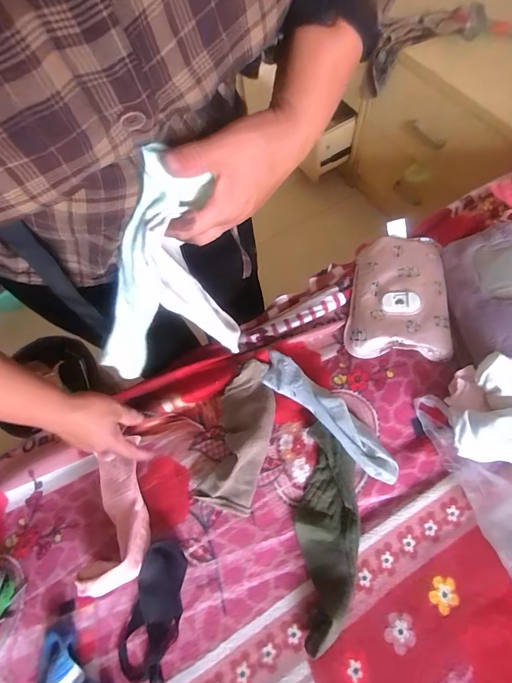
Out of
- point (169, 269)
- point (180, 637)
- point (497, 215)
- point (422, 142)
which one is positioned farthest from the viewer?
point (422, 142)

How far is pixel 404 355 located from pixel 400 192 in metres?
0.796

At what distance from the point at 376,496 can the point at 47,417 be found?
1.391 ft

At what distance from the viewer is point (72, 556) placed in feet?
1.556

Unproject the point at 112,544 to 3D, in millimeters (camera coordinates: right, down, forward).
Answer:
(-189, 266, 476)

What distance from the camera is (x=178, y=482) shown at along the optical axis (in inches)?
20.90

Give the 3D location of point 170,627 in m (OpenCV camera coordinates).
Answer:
(-0.105, 0.350, 0.444)

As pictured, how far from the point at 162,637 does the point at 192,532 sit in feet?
0.381

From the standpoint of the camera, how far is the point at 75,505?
0.514 m

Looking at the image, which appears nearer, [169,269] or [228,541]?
[169,269]

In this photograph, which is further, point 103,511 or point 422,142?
point 422,142

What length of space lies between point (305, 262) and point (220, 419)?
1110 millimetres

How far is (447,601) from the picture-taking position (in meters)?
0.448

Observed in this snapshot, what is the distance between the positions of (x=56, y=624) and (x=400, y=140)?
1.240 meters

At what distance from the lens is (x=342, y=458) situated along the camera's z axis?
0.490 metres

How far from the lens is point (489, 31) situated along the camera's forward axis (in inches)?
34.74

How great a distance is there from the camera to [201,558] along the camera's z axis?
47.5 centimetres

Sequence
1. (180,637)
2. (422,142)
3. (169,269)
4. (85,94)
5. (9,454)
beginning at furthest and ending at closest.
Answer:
1. (422,142)
2. (9,454)
3. (180,637)
4. (169,269)
5. (85,94)

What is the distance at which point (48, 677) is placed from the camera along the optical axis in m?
0.407

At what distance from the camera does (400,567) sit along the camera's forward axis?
0.468 meters

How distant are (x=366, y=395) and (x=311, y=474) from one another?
143 millimetres

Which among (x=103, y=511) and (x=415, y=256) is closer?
(x=103, y=511)

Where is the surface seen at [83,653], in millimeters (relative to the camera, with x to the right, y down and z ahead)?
(-208, 376, 438)
